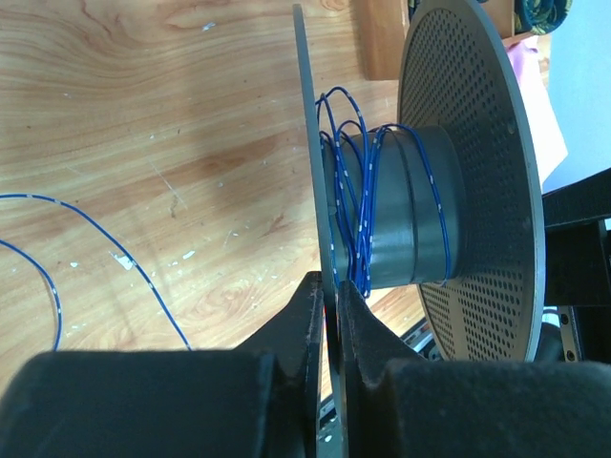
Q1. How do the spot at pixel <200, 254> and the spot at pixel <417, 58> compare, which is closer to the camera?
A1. the spot at pixel <417, 58>

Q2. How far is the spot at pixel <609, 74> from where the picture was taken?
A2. 59.3cm

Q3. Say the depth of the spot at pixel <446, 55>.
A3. 18.2cm

